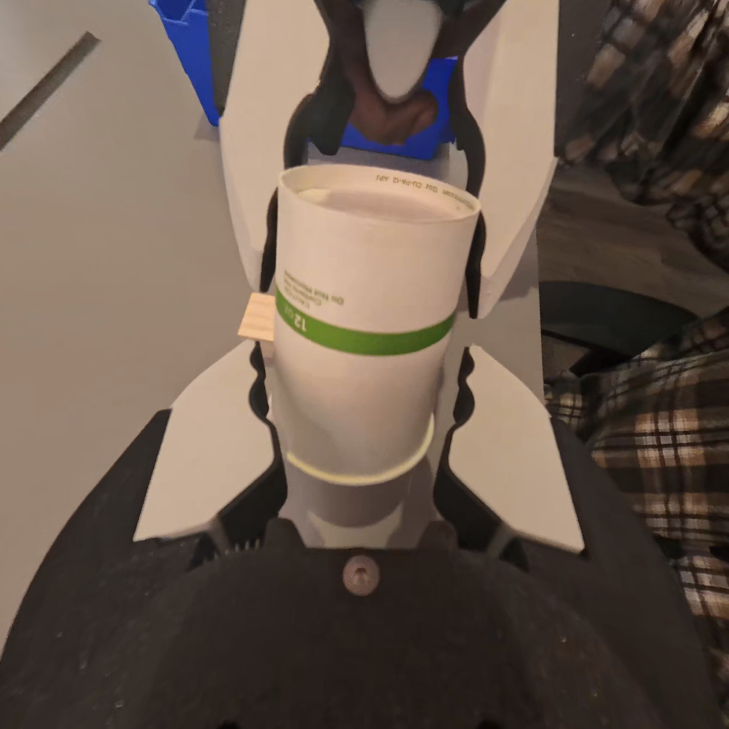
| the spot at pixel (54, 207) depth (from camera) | 29.9 centimeters |
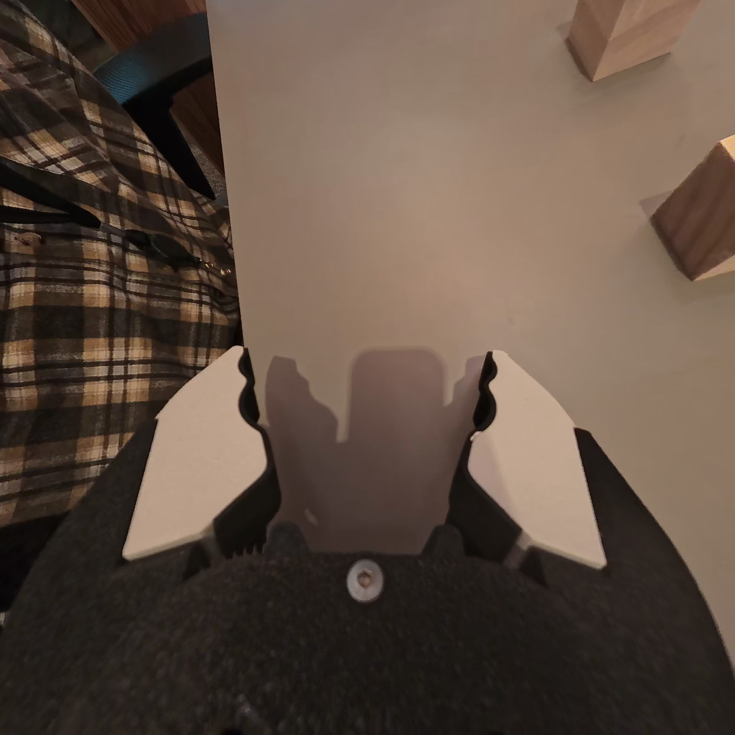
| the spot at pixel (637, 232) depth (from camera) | 14.7 centimeters |
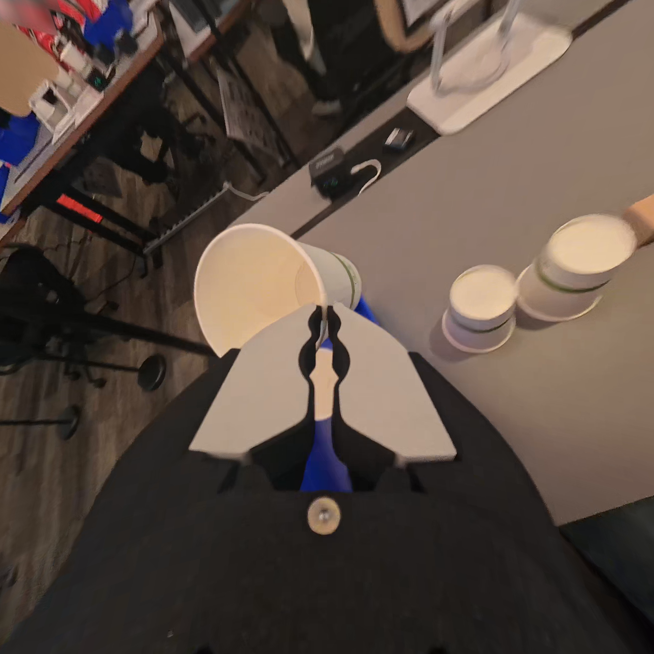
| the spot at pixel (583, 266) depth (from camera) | 26.8 centimeters |
